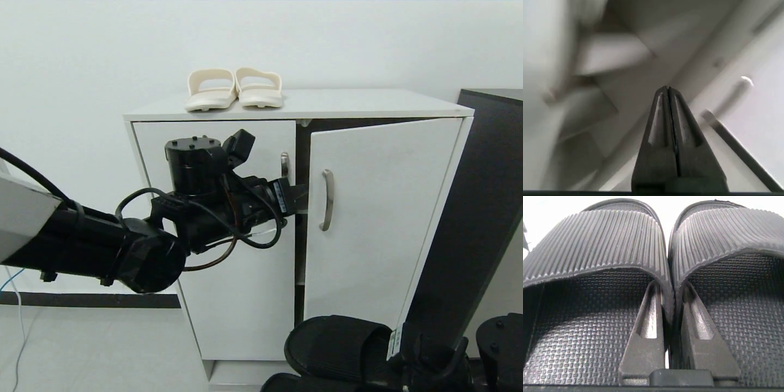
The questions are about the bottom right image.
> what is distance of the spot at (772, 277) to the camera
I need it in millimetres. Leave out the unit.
127
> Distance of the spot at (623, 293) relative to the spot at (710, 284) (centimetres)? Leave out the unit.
6.2
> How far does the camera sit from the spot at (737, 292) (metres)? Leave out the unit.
0.127
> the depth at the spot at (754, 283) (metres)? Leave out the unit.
0.129
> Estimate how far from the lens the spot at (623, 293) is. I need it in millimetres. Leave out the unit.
127
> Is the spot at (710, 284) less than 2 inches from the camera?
no
